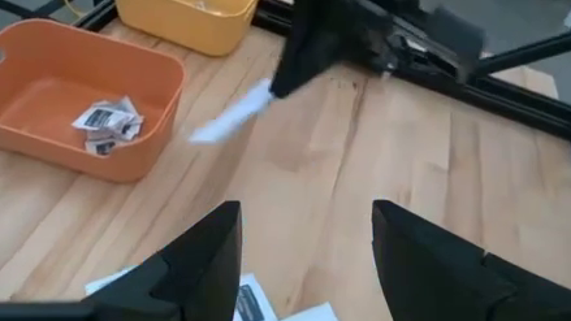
Operator: Tell me how far into the scene the spot at pixel (x=393, y=53) sits, measured from the camera.
Robot: 659mm.
Operator: The spot at pixel (x=449, y=238) closer than 50mm to the lens?
Robot: No.
Operator: Which object has the greater depth, the spot at pixel (x=206, y=69) or the spot at pixel (x=174, y=102)?
Robot: The spot at pixel (x=206, y=69).
Operator: How much more depth does the spot at pixel (x=531, y=21) have than the spot at pixel (x=358, y=261)?
Robot: 2512mm.
Operator: How far away from the viewer does the spot at pixel (x=161, y=129) sit?
Robot: 417mm.
Operator: For the log: distance between the spot at pixel (x=358, y=261) and the spot at pixel (x=174, y=102)?
Robot: 252mm.
Operator: Estimate the true distance between the spot at pixel (x=393, y=53) and the spot at pixel (x=449, y=238).
Robot: 619mm.
